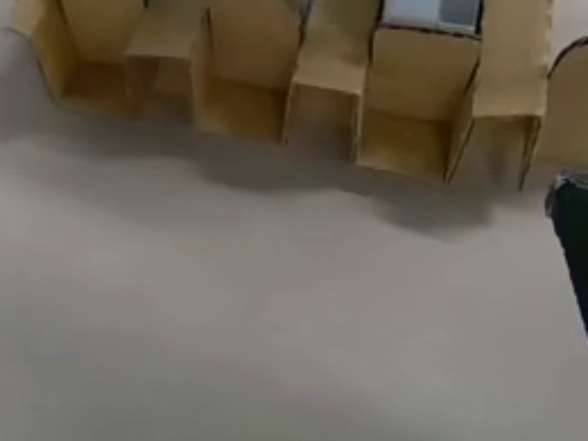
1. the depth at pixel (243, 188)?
23cm
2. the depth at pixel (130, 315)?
21cm
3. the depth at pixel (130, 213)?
23cm
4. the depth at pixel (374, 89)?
24cm
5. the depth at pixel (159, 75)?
25cm
